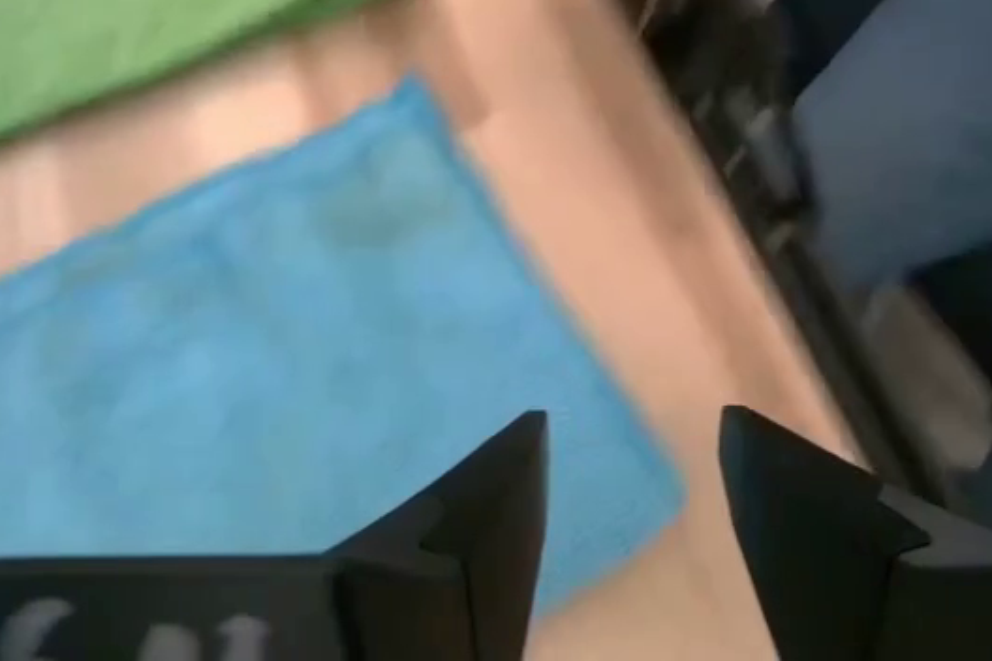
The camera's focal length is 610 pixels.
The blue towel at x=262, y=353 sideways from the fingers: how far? Probably 9.9 centimeters left.
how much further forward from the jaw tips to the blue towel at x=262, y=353 The blue towel at x=262, y=353 is 6.3 centimeters ahead.
